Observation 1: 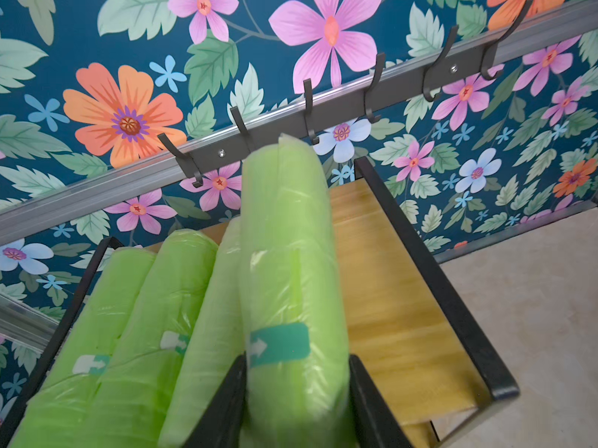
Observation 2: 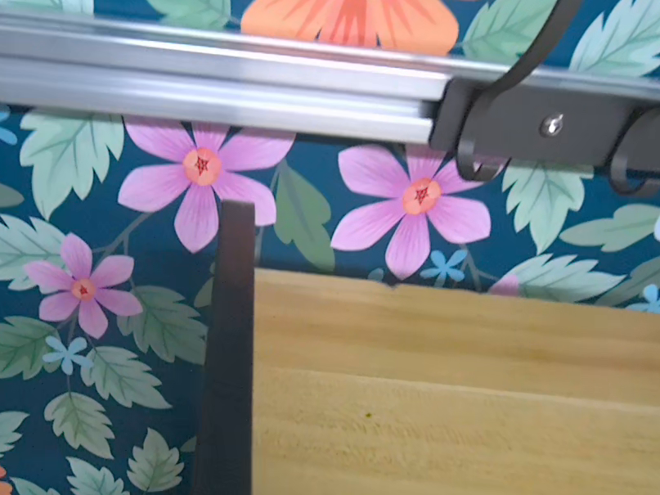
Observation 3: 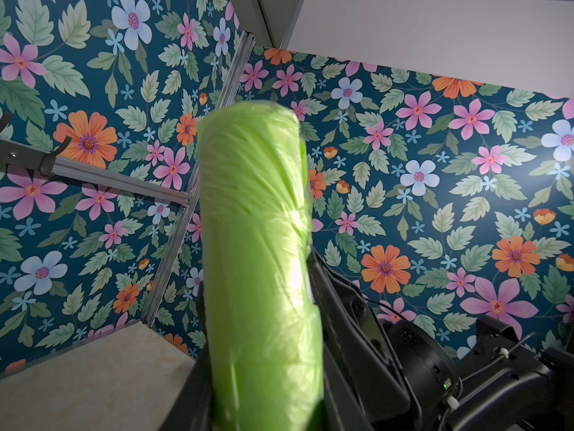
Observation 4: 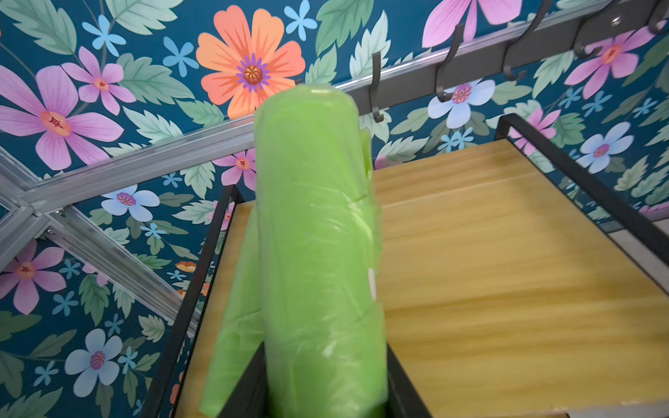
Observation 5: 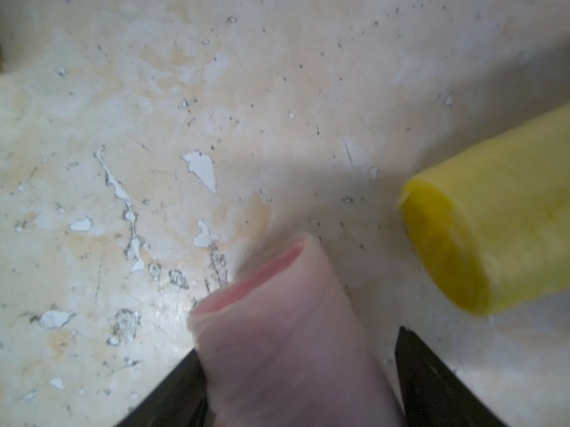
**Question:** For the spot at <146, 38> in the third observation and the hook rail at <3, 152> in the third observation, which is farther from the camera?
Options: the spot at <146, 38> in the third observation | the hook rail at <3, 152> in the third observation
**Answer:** the spot at <146, 38> in the third observation

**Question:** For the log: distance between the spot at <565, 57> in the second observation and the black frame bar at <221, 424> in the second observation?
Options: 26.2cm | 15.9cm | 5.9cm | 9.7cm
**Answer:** 26.2cm

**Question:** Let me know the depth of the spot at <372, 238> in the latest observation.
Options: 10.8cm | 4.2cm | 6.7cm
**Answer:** 10.8cm

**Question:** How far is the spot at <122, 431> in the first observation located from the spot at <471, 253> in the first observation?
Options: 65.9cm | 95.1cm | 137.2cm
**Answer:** 65.9cm

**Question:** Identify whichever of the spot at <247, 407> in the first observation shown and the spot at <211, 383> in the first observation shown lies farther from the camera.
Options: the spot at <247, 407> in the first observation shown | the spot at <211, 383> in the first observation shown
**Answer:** the spot at <211, 383> in the first observation shown

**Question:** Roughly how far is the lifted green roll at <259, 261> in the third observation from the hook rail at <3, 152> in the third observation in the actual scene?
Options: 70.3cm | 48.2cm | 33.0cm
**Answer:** 48.2cm

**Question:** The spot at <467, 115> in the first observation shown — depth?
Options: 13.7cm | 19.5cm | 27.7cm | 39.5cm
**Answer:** 39.5cm

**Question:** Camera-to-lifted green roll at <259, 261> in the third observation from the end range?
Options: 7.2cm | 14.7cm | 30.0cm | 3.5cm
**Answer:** 7.2cm

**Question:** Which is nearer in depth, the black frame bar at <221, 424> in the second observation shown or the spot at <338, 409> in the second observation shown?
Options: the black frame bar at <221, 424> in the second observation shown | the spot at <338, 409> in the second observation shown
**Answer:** the black frame bar at <221, 424> in the second observation shown

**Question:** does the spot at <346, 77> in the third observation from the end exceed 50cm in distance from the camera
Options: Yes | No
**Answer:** Yes

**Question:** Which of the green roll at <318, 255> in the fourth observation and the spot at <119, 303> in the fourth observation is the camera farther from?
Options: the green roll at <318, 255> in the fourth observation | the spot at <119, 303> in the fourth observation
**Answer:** the spot at <119, 303> in the fourth observation

